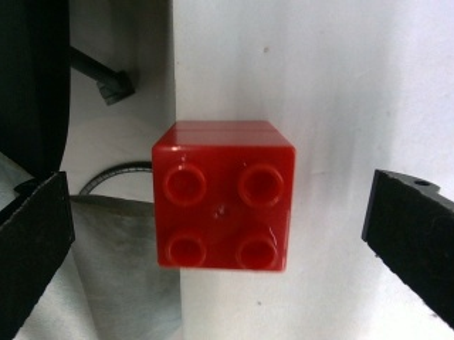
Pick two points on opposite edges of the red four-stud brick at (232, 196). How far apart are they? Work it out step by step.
True size ~ 3.1 cm
Edge pixels: (153, 196), (291, 196)
Size in the image = 291 - 153 = 138 px
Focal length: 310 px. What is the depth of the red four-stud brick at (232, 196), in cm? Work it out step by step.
Depth = focal length * true size / size in the image = 310 * 3.1 / 138 = 7.0 cm
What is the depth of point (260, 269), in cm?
7.2
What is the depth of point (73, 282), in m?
0.24
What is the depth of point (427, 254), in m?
0.07
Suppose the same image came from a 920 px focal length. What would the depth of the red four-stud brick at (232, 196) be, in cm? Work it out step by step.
Depth = focal length * true size / size in the image = 920 * 3.1 / 138 = 20.7 cm
